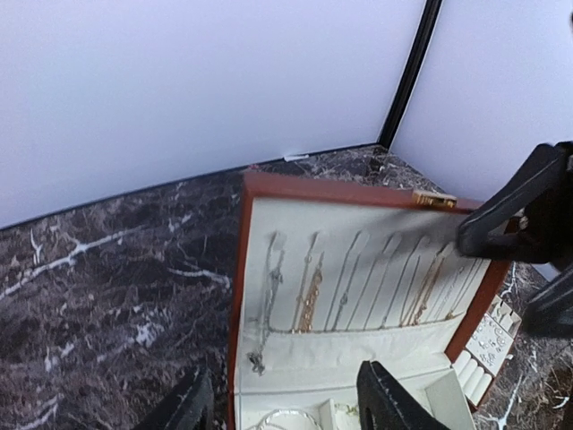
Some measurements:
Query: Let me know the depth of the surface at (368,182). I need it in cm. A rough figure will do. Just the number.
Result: 63
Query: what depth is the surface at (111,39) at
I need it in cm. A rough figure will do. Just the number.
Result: 32
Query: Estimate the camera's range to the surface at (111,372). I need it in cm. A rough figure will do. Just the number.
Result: 25
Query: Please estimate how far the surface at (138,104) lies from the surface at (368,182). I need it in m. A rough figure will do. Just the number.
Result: 0.47
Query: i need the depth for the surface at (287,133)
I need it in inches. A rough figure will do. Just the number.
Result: 25
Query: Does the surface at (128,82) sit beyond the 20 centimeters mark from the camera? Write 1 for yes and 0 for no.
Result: 1
